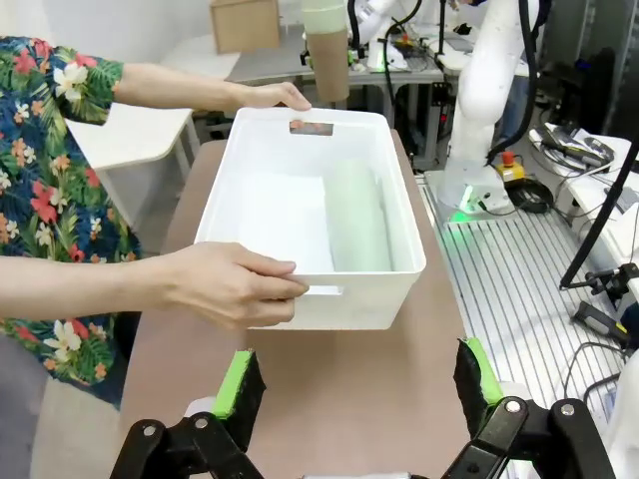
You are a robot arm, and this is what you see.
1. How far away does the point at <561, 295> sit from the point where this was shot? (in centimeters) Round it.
approx. 77 centimeters
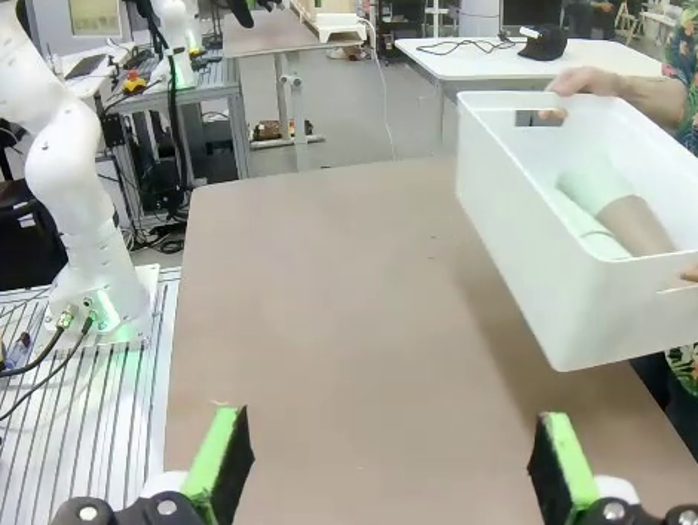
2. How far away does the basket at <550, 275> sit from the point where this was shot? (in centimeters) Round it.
approx. 47 centimeters
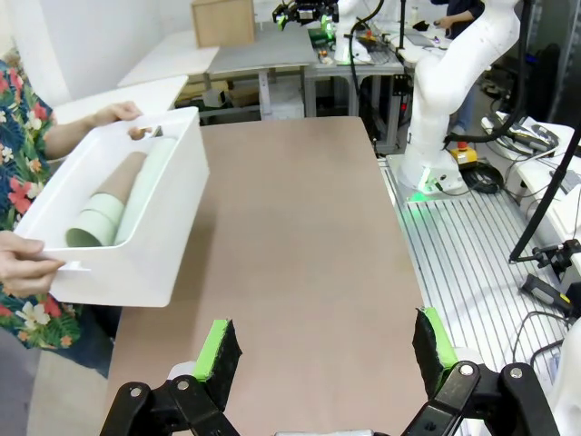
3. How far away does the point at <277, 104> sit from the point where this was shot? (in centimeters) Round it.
approx. 193 centimeters
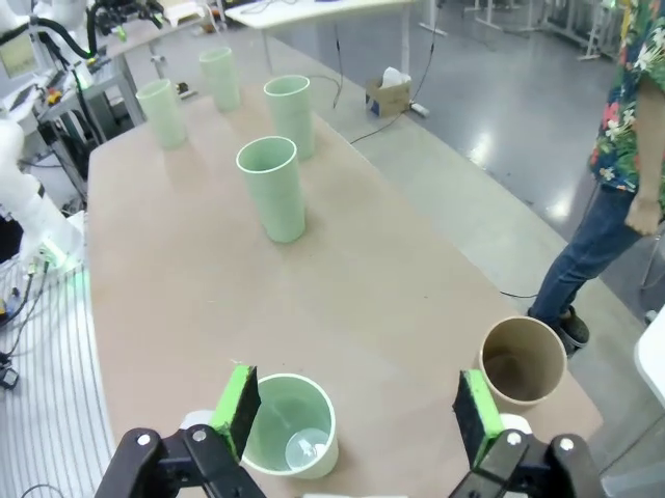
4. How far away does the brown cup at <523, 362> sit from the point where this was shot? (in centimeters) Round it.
approx. 36 centimeters
